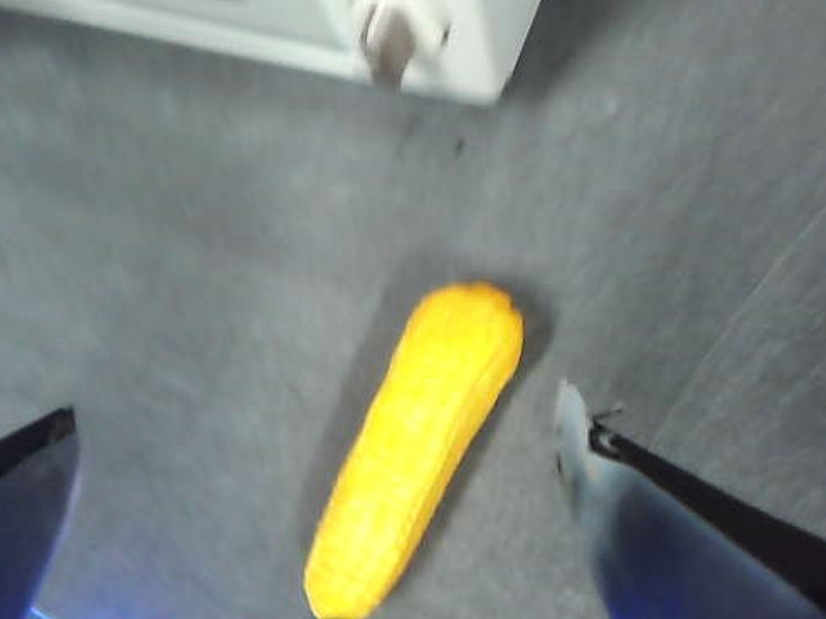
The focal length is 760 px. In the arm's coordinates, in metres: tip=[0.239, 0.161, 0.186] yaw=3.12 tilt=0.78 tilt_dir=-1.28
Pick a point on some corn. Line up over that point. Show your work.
Corn: pixel (455, 360)
Spot straight below the gripper: (439, 499)
Error right in the image ~ 0.009 m
Error up in the image ~ 0.046 m
Image right, in the arm's axes = (cos(yaw), sin(yaw)) = (cos(3.12), sin(3.12)) = (-1.000, 0.022)
Image up, in the arm's axes = (-sin(yaw), cos(yaw)) = (-0.022, -1.000)
Move = error right * image right + error up * image up = 0.009 * (-1.000, 0.022) + 0.046 * (-0.022, -1.000) = (-0.010, -0.046) m
Goal = tip + move = (0.239, 0.161) + (-0.010, -0.046) = (0.229, 0.115) m
Distance to move = sqrt((-0.010)**2 + (-0.046)**2) = 0.047 m
Lined up before moving (within 0.02 m)? 0.047 >= 0.02, so no
